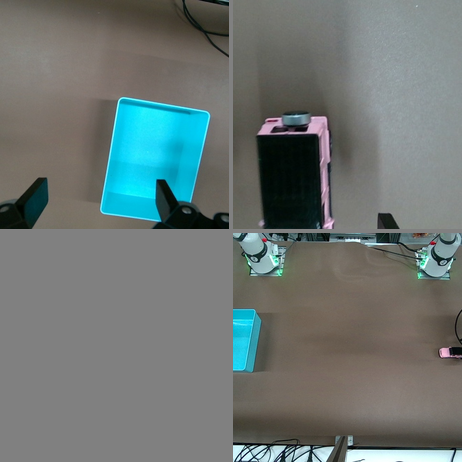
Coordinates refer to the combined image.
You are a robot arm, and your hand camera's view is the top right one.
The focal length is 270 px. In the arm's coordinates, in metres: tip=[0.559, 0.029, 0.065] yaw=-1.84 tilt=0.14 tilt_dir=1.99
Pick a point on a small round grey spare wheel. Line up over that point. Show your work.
Small round grey spare wheel: pixel (296, 119)
Spot straight below the gripper: (302, 204)
Error right in the image ≈ -0.005 m
Error up in the image ≈ 0.056 m
Image right, in the arm's axes = (cos(yaw), sin(yaw)) = (cos(-1.84), sin(-1.84)) = (-0.266, -0.964)
Image up, in the arm's axes = (-sin(yaw), cos(yaw)) = (0.964, -0.266)
Move = error right × image right + error up × image up = -0.005 × (-0.266, -0.964) + 0.056 × (0.964, -0.266) = (0.055, -0.010) m
New position = tip + move = (0.559, 0.029) + (0.055, -0.010) = (0.614, 0.019) m
Length of the move = √(0.055² + (-0.010)²) = 0.056 m
Lined up before moving (within 0.02 m)? 0.056 ≥ 0.02, so no
